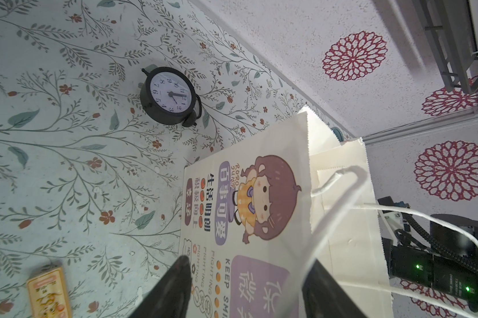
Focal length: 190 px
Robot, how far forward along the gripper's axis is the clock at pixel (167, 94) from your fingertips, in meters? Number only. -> 0.285
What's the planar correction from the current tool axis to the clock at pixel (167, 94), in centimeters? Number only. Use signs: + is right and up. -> (-13.6, 2.6)
